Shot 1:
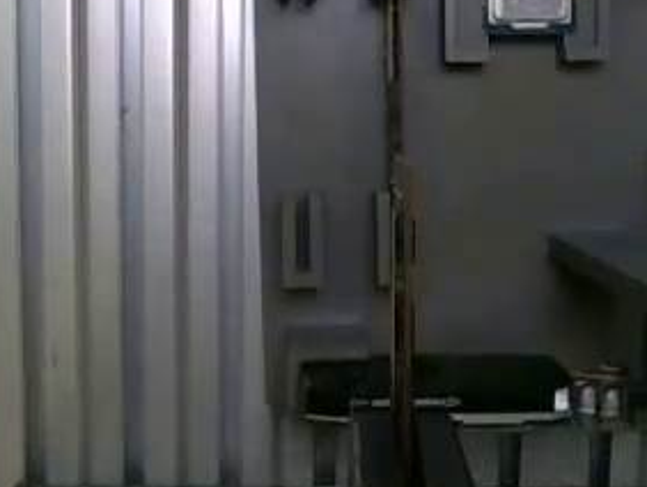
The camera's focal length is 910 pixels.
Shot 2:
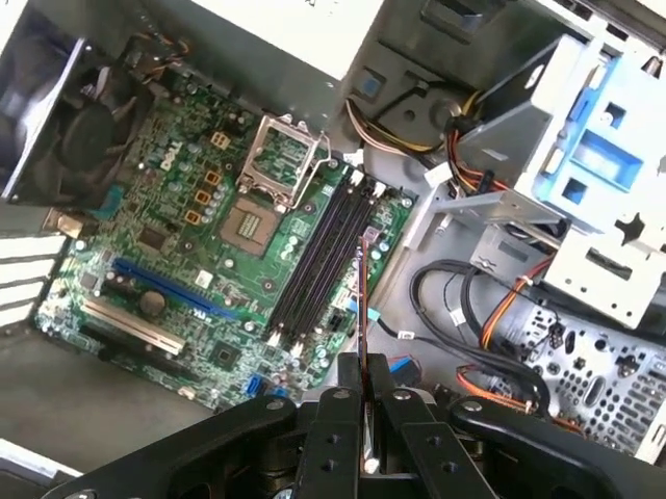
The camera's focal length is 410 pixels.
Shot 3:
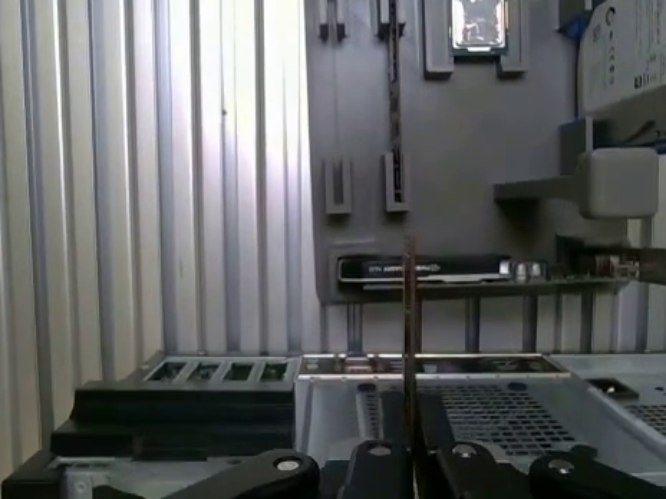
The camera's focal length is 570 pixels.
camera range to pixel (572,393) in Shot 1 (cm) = 30.7
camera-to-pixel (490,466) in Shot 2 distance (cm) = 10.3
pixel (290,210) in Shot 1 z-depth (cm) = 35.0
